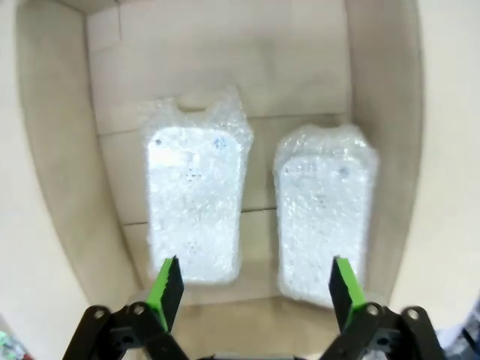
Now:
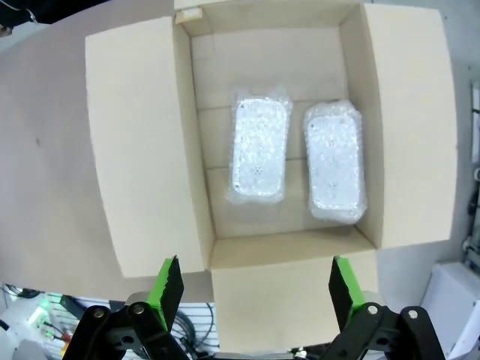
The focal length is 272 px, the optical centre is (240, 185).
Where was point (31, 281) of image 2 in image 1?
out of view
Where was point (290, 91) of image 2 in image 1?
[251, 103]
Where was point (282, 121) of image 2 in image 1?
[233, 164]
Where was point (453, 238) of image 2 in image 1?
hidden
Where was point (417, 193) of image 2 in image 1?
[443, 280]
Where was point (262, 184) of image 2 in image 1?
[202, 265]
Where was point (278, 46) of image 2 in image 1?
[232, 20]
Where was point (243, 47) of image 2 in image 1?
[170, 24]
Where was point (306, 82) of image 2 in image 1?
[280, 82]
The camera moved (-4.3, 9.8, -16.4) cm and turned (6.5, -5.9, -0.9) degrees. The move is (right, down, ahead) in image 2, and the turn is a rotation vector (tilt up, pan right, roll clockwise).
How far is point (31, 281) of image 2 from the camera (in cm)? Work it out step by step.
In image 1: out of view, so can't triangulate
Depth by eye ≈ 52.4 cm
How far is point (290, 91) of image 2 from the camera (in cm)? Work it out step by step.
In image 1: (251, 103)
Lens distortion: too large to triangulate
Depth by eye ≈ 40.7 cm
